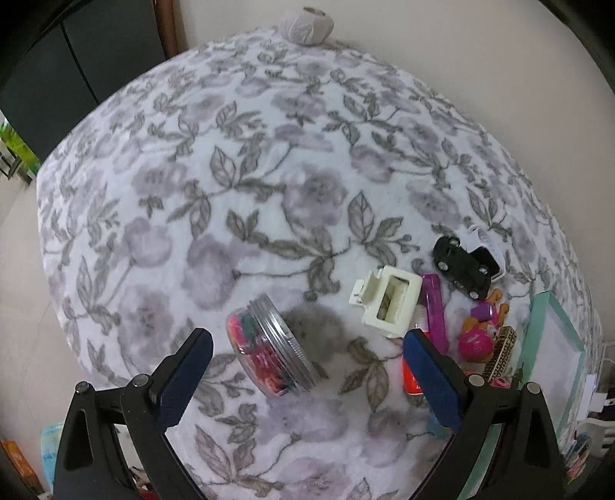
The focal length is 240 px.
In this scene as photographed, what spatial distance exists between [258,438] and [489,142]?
0.539 meters

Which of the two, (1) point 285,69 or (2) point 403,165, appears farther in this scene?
(1) point 285,69

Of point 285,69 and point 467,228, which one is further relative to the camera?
point 285,69

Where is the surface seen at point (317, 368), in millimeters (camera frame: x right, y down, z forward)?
(8, 81, 174)

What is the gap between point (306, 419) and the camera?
0.526 ft

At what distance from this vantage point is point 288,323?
0.182 metres

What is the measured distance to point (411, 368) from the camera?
10.1 cm

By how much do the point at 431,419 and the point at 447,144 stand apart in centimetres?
34.7

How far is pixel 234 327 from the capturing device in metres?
0.126

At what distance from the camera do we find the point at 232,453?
5.67 inches

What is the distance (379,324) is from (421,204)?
0.144 m

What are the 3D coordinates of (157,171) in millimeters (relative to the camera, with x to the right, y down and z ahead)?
(-167, -104, 212)

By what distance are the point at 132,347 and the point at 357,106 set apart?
38.4 centimetres

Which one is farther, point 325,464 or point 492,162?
point 492,162

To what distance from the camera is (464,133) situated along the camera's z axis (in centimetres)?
28.5

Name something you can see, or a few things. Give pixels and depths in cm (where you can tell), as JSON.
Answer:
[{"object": "patterned beige block", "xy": [502, 352]}, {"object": "black toy car", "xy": [463, 267], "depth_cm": 18.6}, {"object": "floral bed cover", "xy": [246, 162], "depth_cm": 22.2}, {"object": "teal-rimmed tray", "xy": [536, 319]}, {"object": "red tube", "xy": [410, 378]}, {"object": "purple bar", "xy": [434, 312], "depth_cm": 18.5}]

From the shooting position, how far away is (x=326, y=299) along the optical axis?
0.190 meters

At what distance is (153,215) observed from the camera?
0.197 metres
